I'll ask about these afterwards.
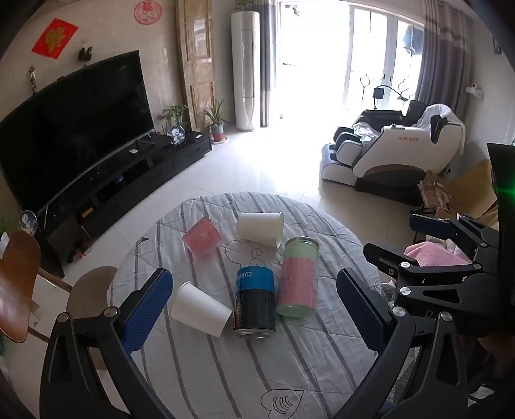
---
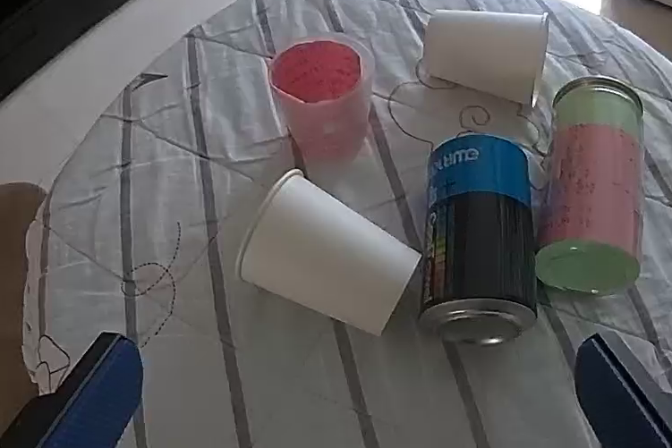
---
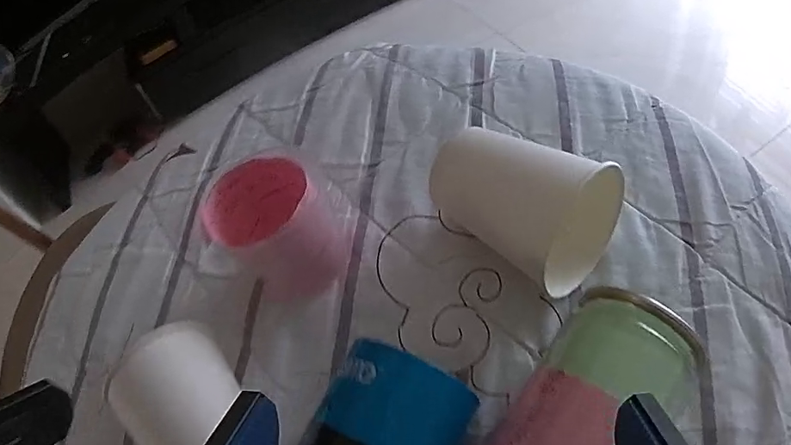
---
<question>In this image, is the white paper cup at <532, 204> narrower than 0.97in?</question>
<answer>No.</answer>
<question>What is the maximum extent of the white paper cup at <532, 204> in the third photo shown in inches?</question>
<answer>4.0in.</answer>
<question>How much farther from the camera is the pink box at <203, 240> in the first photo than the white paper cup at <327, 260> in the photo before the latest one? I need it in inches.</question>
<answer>3.1in.</answer>
